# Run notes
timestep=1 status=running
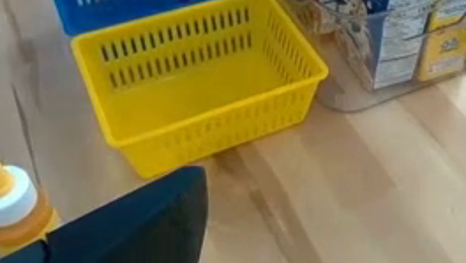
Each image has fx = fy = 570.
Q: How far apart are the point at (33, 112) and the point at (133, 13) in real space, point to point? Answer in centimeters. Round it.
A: about 13cm
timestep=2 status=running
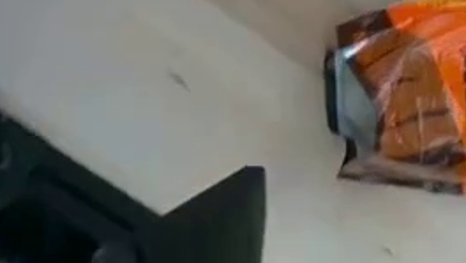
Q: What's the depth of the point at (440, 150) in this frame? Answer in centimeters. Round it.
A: about 17cm
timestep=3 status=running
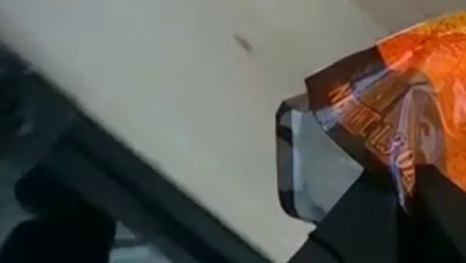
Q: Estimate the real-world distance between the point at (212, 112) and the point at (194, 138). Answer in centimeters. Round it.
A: about 1cm
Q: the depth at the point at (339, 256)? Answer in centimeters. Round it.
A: about 7cm
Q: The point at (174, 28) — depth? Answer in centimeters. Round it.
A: about 15cm
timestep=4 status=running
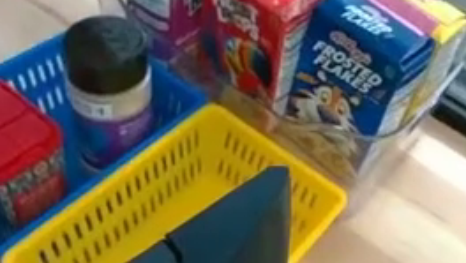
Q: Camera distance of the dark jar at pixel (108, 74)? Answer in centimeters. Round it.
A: about 33cm
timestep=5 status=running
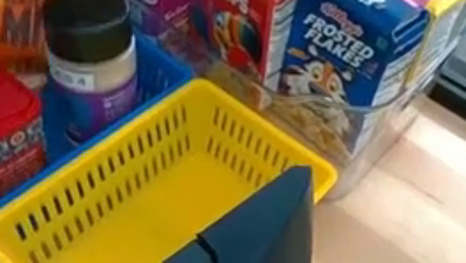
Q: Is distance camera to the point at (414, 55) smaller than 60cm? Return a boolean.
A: true
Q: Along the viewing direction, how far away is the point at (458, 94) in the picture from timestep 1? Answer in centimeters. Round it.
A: about 45cm
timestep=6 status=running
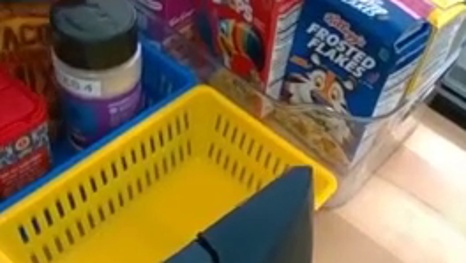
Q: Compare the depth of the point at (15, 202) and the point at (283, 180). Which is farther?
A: the point at (15, 202)
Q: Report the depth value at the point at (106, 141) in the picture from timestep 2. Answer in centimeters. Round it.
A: about 20cm
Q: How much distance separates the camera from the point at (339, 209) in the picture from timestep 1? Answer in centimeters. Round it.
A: about 39cm
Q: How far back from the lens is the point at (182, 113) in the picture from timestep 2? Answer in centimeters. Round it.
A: about 19cm
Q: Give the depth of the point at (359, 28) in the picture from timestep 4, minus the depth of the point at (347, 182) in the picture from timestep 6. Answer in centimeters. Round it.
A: -5cm
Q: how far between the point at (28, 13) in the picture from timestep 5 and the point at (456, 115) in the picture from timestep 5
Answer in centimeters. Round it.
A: about 32cm
